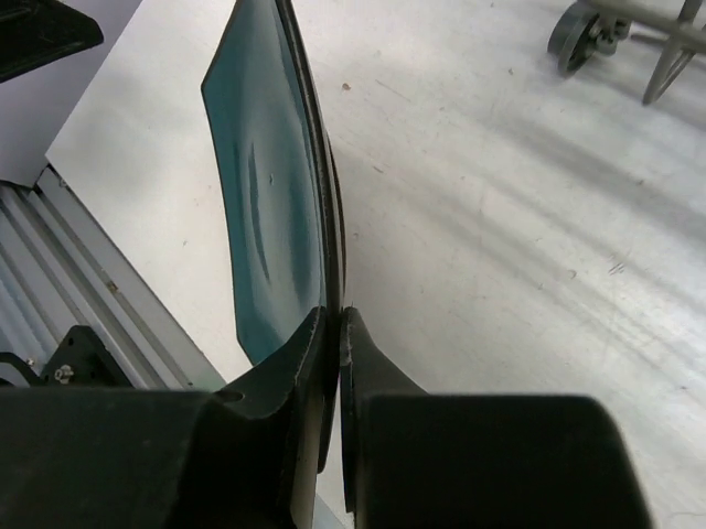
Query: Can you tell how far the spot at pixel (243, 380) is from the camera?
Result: 0.085 metres
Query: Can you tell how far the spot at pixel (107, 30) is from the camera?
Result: 0.416 metres
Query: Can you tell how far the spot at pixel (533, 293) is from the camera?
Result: 0.226 metres
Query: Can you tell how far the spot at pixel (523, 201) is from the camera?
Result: 0.236 metres
